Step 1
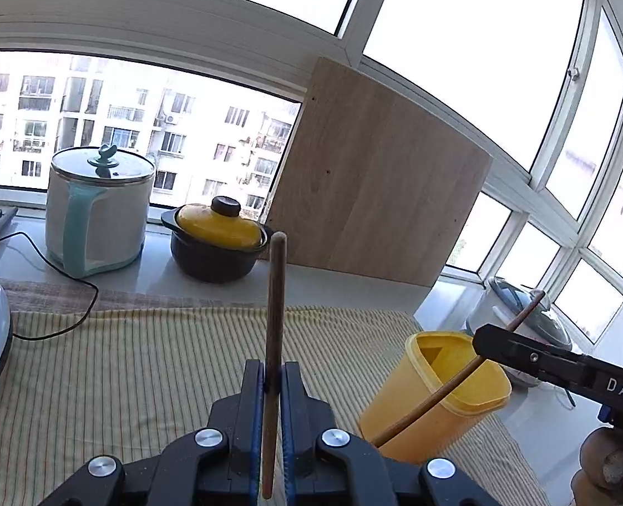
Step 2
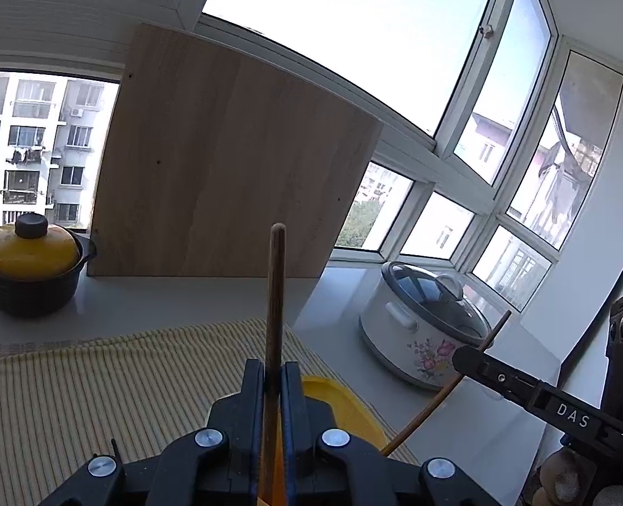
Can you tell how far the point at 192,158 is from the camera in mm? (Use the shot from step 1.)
About 634 mm from the camera.
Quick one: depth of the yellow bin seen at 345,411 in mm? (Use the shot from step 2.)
Around 291 mm.
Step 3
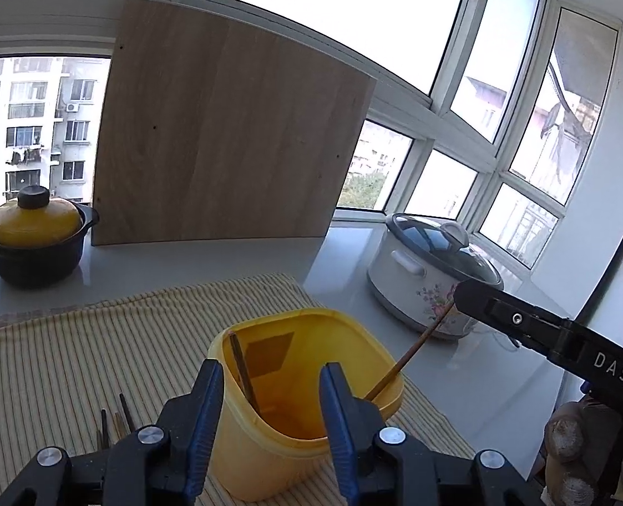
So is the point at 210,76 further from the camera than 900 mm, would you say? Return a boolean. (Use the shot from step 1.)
False
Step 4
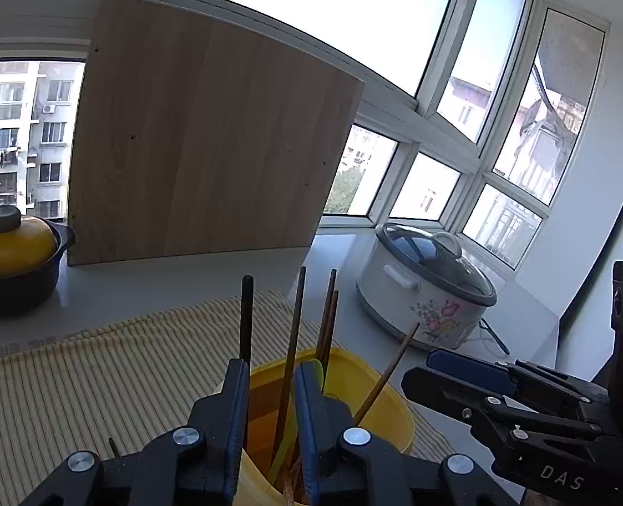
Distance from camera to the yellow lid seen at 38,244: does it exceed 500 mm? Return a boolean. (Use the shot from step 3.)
False
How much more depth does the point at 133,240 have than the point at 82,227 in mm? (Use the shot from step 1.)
My estimate is 112 mm.
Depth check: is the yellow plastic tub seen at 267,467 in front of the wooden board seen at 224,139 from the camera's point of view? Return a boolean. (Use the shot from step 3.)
True
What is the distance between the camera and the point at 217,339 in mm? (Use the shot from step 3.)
225 mm from the camera.
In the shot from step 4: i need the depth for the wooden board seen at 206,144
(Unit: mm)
The camera is 514 mm from the wooden board seen at 206,144.
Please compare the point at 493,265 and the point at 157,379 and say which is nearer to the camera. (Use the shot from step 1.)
The closer one is the point at 157,379.
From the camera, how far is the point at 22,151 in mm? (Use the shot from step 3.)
Its depth is about 413 mm.
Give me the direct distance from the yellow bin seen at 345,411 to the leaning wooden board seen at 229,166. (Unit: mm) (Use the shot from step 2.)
Close to 430 mm.
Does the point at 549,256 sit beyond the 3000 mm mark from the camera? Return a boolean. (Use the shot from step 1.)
False
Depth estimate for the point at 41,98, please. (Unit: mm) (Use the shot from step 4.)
360 mm from the camera.
